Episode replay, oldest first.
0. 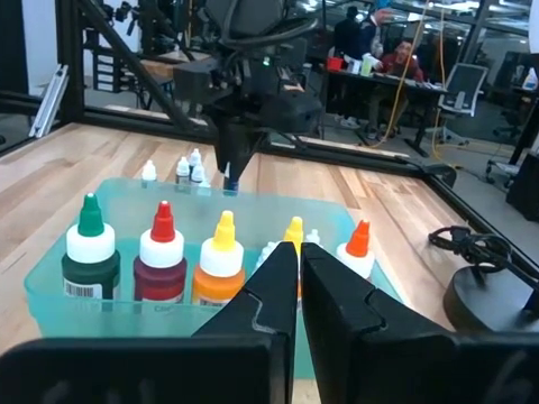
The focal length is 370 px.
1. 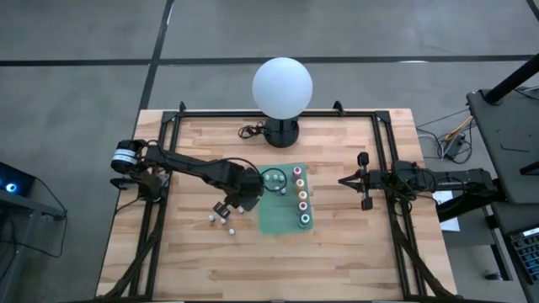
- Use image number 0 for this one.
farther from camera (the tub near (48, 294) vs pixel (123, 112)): pixel (123, 112)
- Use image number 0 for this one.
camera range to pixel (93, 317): 23 cm
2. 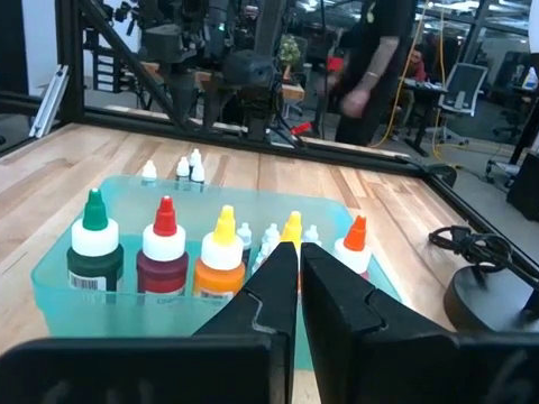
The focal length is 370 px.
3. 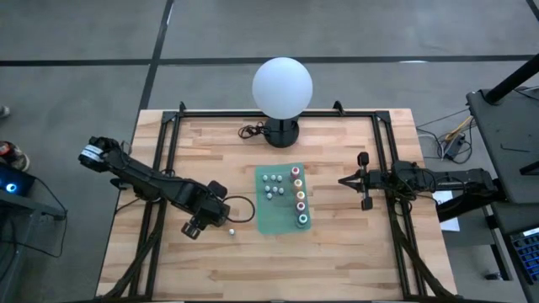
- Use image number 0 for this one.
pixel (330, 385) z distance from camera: 8 cm
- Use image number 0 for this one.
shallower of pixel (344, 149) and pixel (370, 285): pixel (370, 285)
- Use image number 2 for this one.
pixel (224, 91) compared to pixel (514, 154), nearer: pixel (224, 91)
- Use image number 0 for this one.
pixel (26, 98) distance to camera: 76 cm
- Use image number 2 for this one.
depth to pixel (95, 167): 55 cm
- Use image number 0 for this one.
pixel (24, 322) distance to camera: 28 cm
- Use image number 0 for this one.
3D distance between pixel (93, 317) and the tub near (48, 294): 3 cm
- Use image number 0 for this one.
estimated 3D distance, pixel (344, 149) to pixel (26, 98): 69 cm
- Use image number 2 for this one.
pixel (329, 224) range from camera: 40 cm
